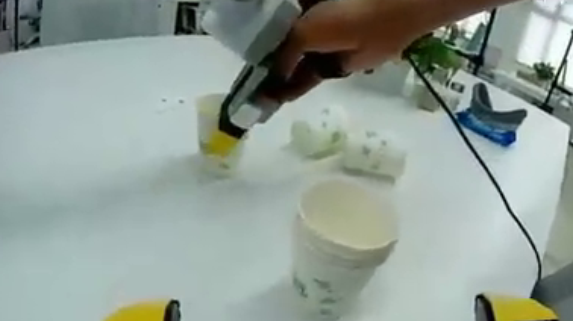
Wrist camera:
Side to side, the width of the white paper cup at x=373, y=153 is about 86 millimetres.
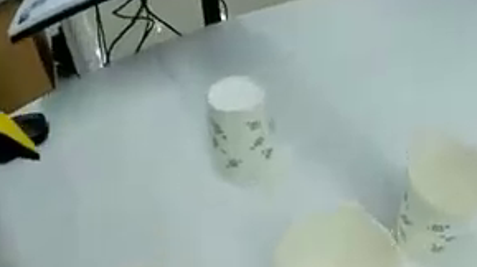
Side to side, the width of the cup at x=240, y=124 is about 55 millimetres.
